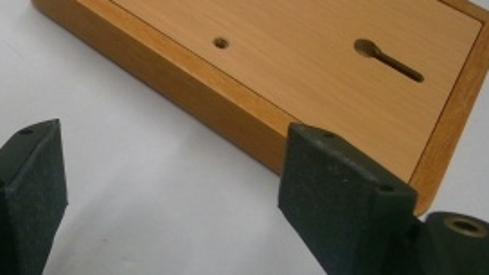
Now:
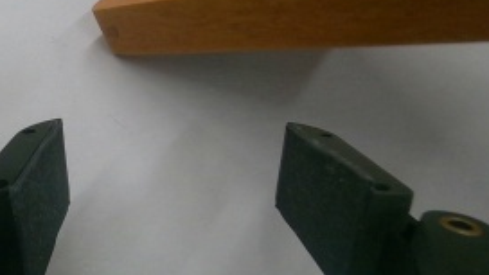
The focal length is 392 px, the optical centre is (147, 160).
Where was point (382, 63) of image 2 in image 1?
hidden
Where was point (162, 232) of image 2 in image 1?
hidden
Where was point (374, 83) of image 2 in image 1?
hidden
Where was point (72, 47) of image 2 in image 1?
out of view
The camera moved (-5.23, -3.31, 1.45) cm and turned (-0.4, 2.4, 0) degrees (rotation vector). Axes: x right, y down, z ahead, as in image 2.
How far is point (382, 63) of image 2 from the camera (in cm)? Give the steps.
Match in image 1: hidden, so can't triangulate
Estimated depth ≈ 17.9 cm
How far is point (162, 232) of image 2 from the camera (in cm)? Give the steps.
Match in image 1: hidden, so can't triangulate
Estimated depth ≈ 12.5 cm
